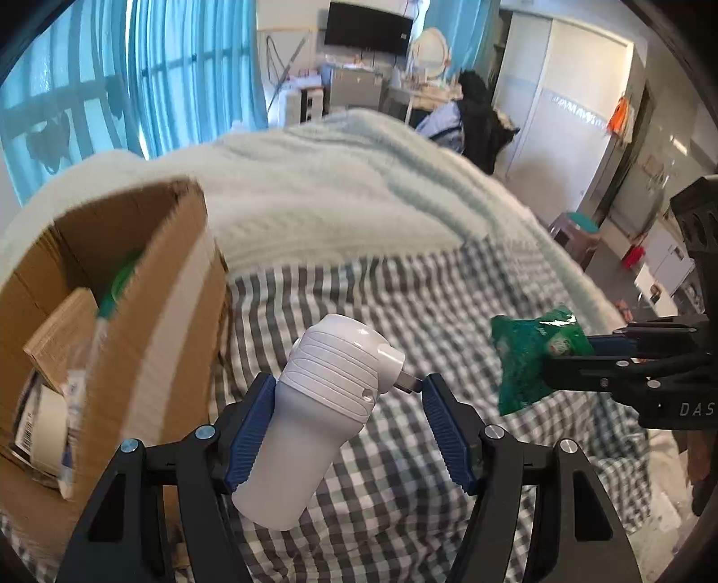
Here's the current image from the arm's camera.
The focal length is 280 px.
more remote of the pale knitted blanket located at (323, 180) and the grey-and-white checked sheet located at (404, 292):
the pale knitted blanket
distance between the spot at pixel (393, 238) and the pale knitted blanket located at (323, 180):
8.1 inches
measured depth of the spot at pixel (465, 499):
7.1 inches
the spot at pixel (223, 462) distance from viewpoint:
2.4 inches
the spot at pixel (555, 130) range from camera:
59.6 inches
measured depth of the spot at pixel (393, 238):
13.8 inches
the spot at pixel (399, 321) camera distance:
12.3 inches
